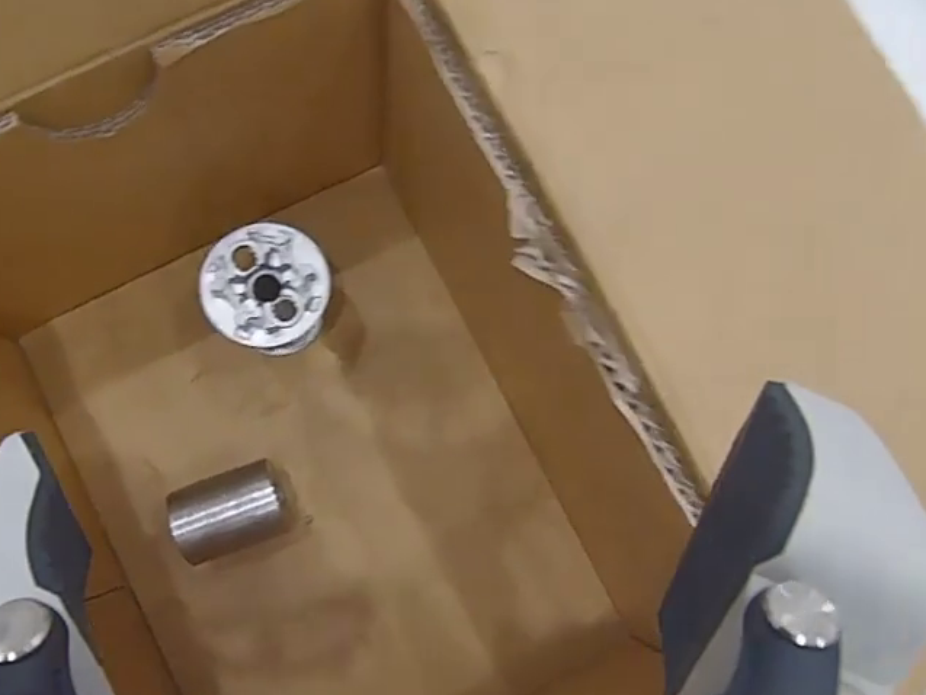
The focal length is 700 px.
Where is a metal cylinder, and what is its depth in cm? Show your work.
Pixel: (233, 509)
Endpoints: (170, 532), (285, 492)
Span in pixels = √((285 − 170)² + (532 − 492)²) = 122 px
Actual span ≈ 5.5 cm
Depth = focal length × actual span ÷ span in pixels = 700 × 5.5 ÷ 122 = 31.6 cm
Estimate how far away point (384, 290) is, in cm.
37.9
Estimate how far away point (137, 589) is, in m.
0.35
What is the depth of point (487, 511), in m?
0.36
